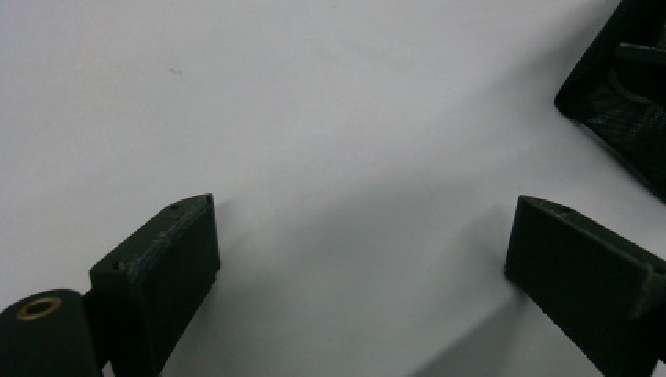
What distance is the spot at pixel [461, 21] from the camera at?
152 mm.
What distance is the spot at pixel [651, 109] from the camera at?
106 mm.
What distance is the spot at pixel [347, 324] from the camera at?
95 mm.
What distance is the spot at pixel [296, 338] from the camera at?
93 mm.
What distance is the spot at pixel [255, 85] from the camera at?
137 mm.
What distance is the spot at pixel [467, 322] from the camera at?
88 mm.
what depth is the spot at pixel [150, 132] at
127 mm.
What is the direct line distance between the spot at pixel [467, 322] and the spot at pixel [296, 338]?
46 mm.
